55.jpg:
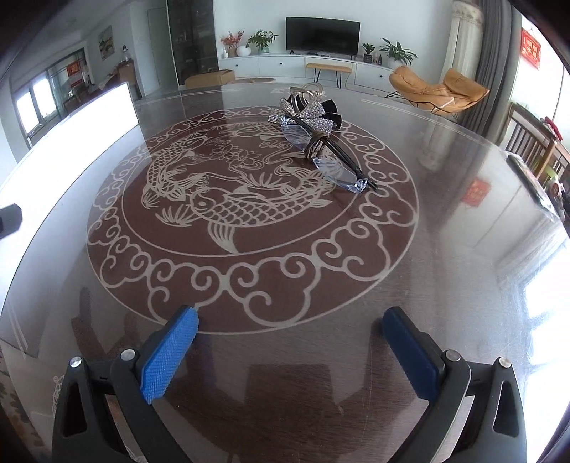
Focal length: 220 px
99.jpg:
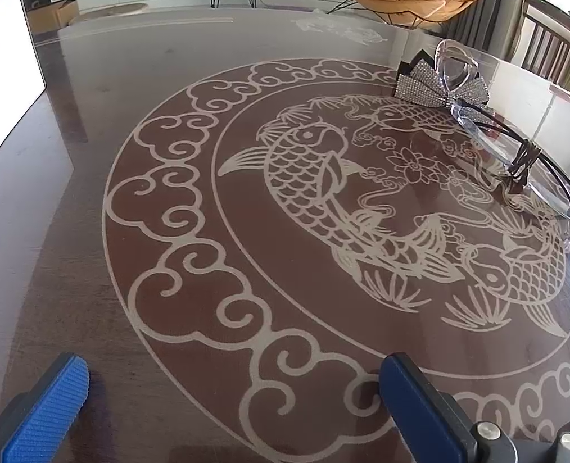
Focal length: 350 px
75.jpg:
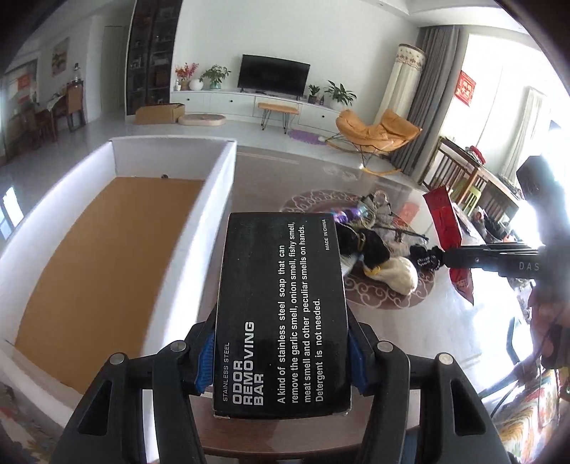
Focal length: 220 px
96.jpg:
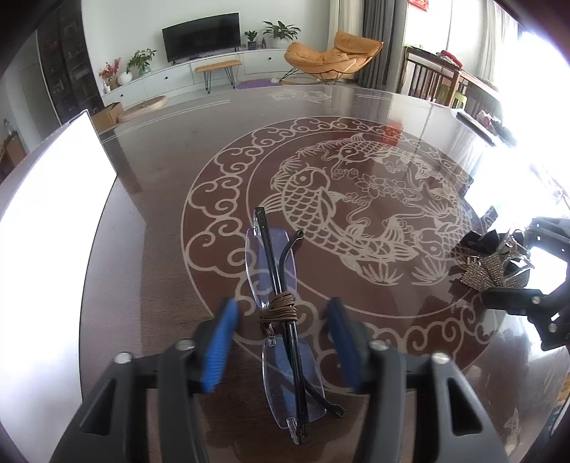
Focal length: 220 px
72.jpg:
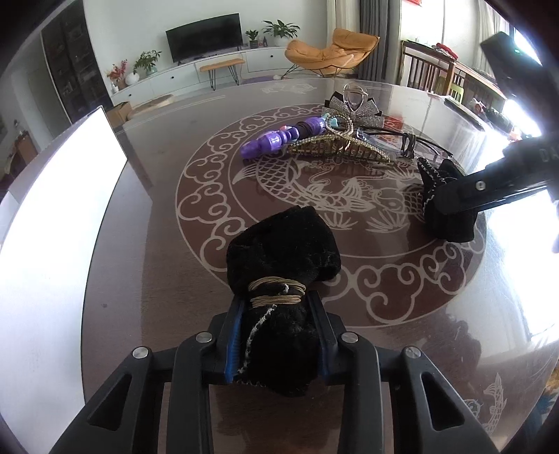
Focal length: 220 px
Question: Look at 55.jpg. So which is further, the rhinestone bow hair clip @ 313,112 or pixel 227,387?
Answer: the rhinestone bow hair clip @ 313,112

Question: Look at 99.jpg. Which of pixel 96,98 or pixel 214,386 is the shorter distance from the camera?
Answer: pixel 214,386

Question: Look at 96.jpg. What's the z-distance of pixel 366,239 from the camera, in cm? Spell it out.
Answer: sixteen centimetres

